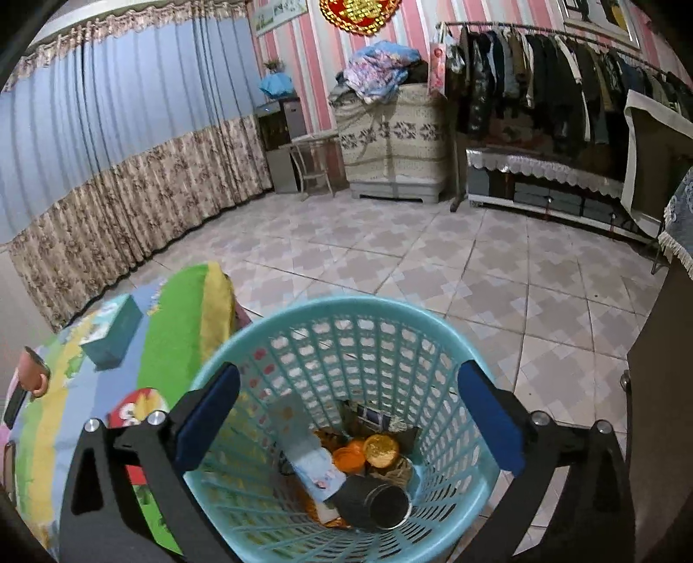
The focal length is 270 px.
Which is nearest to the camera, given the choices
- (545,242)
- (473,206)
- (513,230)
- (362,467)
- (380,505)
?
(380,505)

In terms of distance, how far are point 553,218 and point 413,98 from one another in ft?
3.991

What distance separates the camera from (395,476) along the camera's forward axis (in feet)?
0.896

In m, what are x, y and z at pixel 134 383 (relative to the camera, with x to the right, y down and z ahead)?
(-0.249, 0.116, 0.222)

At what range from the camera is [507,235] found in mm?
1288

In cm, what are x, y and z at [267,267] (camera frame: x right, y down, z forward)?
(-43.3, -8.9, 140.4)

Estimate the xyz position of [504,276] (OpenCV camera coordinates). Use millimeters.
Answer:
(684, -32, 1016)

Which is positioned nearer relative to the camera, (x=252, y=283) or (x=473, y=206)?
(x=252, y=283)

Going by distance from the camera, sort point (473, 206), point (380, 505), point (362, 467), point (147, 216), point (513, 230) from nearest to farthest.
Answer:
point (380, 505) < point (362, 467) < point (513, 230) < point (473, 206) < point (147, 216)

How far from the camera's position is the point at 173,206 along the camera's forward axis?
2.047m

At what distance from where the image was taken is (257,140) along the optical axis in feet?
8.226

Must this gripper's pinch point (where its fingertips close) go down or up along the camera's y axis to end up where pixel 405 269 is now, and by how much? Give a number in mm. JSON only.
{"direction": "up", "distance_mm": 102}

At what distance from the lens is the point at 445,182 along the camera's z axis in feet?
5.794

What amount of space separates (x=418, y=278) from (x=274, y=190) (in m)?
2.372

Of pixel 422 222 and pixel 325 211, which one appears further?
pixel 325 211

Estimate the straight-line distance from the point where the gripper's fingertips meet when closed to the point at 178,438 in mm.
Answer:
89

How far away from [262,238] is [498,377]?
1.633 m

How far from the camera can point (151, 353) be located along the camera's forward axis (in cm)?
26.3

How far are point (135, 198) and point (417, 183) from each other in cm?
234.8

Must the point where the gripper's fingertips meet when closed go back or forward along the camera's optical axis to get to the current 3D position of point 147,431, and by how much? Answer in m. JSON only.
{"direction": "back", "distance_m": 0.077}

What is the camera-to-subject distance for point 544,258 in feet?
3.499

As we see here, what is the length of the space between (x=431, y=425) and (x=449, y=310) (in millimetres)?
724

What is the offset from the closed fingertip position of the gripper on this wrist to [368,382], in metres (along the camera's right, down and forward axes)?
(0.026, 0.086, 0.188)

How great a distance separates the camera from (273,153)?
8.185 ft

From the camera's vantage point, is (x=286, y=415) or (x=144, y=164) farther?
(x=144, y=164)

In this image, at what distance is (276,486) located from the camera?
23.5 centimetres

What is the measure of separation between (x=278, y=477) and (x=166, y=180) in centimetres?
258.4
